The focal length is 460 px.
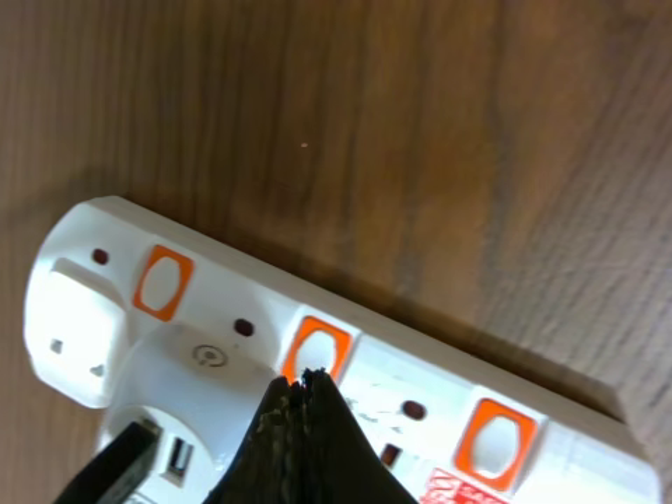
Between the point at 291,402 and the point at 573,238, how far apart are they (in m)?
0.096

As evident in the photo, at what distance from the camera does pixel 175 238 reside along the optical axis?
14.6cm

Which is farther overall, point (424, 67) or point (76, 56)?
point (76, 56)

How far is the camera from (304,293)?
0.144 m

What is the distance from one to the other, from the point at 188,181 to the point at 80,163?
48 millimetres

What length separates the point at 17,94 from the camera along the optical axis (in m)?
0.165

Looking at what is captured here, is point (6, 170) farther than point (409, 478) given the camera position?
Yes

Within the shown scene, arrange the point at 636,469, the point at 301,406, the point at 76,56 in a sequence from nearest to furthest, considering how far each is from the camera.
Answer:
the point at 301,406
the point at 636,469
the point at 76,56

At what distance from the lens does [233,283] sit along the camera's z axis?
140 mm

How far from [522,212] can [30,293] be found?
0.165m

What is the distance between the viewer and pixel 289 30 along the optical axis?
0.138 meters

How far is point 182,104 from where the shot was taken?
15.1 cm

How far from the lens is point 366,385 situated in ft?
0.441

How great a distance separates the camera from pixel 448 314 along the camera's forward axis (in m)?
0.148

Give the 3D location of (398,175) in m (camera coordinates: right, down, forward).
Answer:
(0.018, -0.023, 0.141)

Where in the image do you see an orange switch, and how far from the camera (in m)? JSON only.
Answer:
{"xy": [315, 352], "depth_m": 0.136}

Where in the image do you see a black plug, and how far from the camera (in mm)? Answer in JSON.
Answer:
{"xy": [111, 462], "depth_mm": 101}

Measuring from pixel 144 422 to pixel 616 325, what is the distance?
0.132 meters

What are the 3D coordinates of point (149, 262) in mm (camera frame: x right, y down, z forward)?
(-61, 3, 142)

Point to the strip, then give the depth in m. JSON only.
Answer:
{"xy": [280, 311], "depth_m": 0.139}
